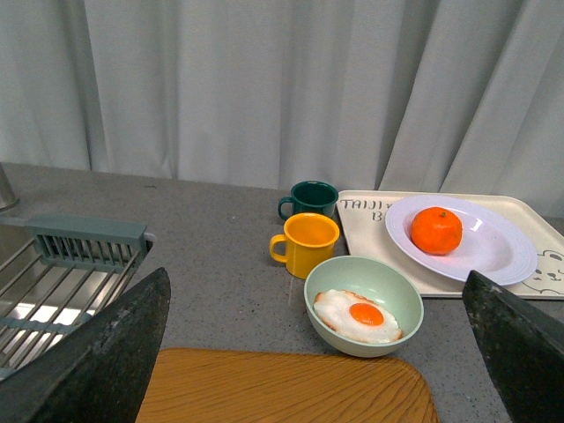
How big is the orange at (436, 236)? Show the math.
Actual size ≈ 7.1 cm
Endpoints: (436, 207), (436, 254)
Apparent size = 254 - 207 = 47 px
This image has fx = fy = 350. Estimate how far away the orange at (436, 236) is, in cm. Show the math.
Distance from the camera = focal length · actual size / apparent size = 350 · 7.1 / 47 = 52.9 cm
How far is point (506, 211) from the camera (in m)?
0.66
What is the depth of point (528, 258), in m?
0.53
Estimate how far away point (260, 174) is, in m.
0.69
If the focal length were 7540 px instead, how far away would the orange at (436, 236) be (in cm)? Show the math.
Distance from the camera = focal length · actual size / apparent size = 7540 · 7.1 / 47 = 1139.0 cm
